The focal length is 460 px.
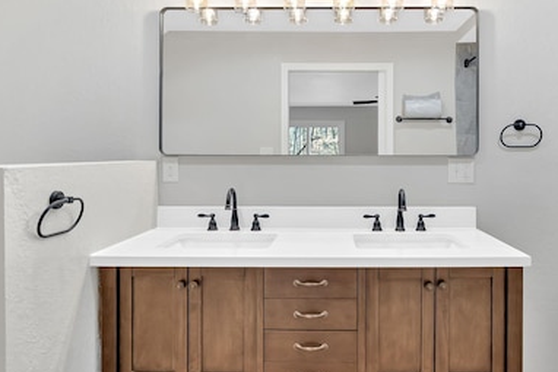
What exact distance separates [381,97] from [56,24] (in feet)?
5.43

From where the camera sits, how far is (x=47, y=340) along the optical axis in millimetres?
1556

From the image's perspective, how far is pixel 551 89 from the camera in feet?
6.79

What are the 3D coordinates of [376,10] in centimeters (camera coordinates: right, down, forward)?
(47, -84, 212)

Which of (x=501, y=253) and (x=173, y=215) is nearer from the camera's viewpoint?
(x=501, y=253)

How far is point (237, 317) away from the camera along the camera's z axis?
1746 millimetres

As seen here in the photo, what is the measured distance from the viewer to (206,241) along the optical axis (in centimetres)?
219

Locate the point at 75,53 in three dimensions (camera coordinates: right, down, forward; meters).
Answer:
(-1.00, -0.67, 2.37)

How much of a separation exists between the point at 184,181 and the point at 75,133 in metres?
0.60

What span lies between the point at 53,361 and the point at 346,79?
159 cm

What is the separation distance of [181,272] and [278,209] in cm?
67

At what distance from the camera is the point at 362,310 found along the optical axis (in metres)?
1.68

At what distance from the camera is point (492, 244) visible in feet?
5.91

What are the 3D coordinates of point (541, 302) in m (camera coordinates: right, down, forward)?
(1.27, 0.56, 2.14)

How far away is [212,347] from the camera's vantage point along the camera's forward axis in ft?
5.79

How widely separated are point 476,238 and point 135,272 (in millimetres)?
1405

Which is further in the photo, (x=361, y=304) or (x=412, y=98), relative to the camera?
(x=412, y=98)

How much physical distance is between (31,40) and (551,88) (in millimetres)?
2576

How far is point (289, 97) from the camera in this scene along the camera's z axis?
7.21ft

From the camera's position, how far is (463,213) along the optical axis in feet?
7.10
